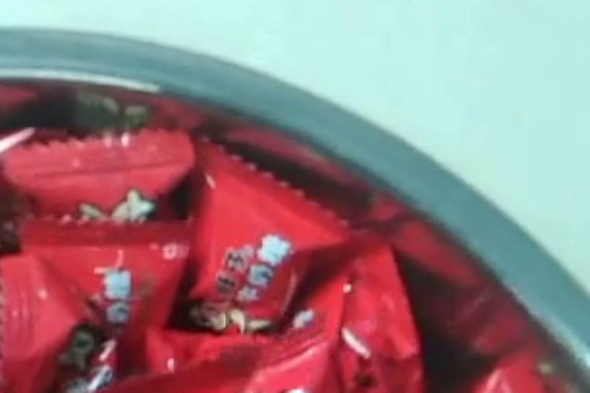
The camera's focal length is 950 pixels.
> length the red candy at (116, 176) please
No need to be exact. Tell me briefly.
Roughly 1 inch.
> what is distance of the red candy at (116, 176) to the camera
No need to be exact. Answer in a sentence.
Its depth is about 6 inches.
